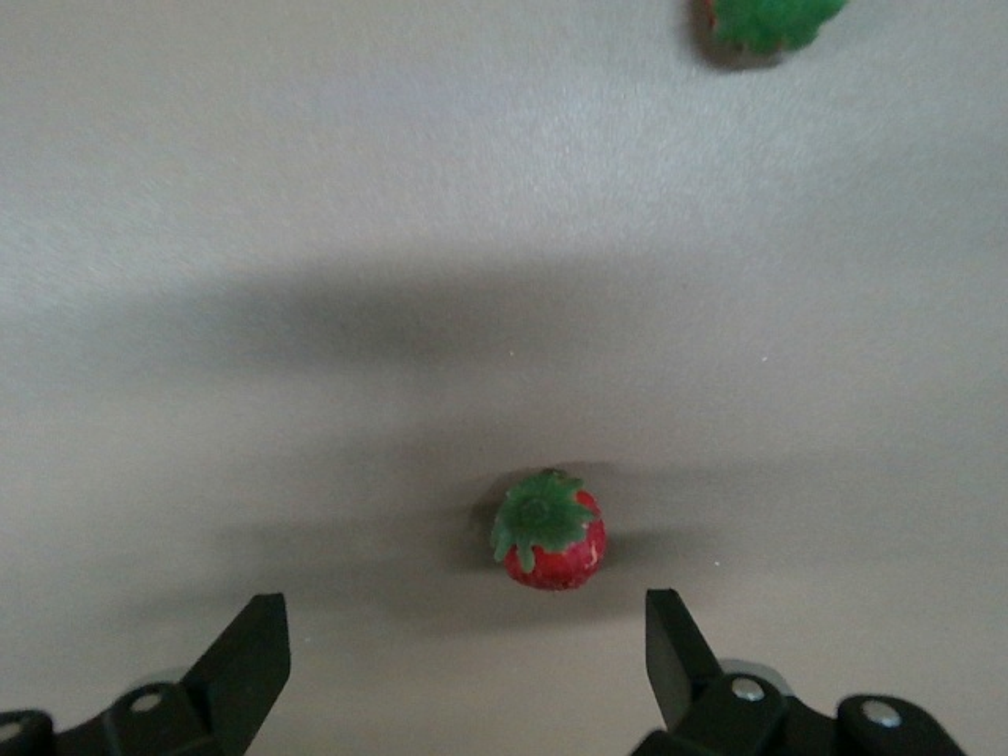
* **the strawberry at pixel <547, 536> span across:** 3.0 cm
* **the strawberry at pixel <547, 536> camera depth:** 15.9 cm
